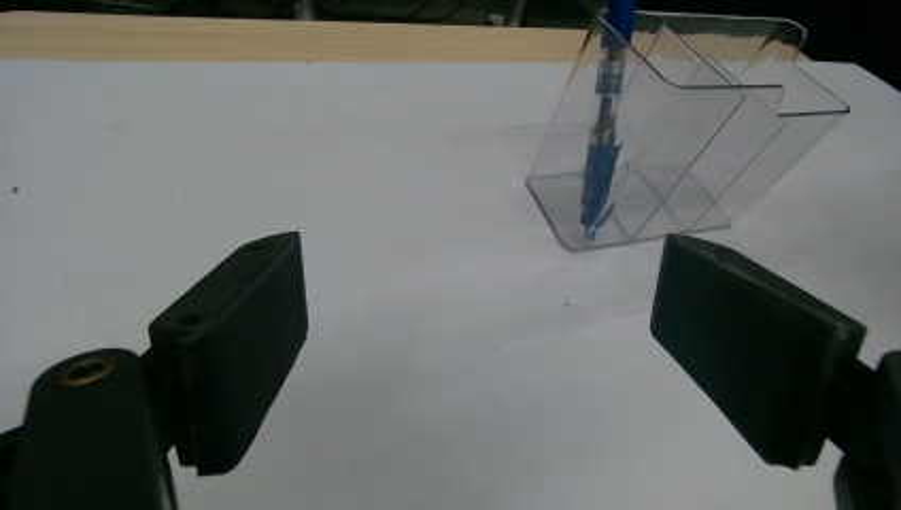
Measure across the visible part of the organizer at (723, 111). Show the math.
Real size: about 13.5 cm
Edge pixels: (547, 130), (827, 130)
Size in the image = 827 - 547 = 280 px
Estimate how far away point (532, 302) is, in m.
0.223
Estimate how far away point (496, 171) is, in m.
0.279
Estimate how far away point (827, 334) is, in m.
0.067
